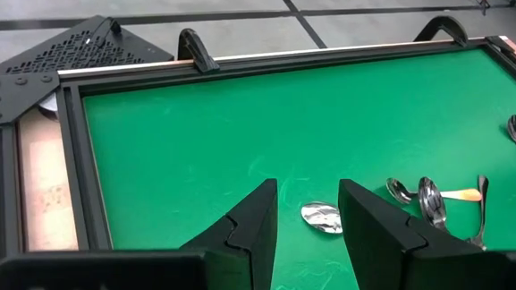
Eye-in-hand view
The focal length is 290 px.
Gripper shoves the dark spoon at <482, 183> sideways, camera view: which way does it go, right or left?
Right.
To lose sight of the dark spoon at <482, 183> as quickly as possible by panning, which way should the camera go, left or right?
Left.
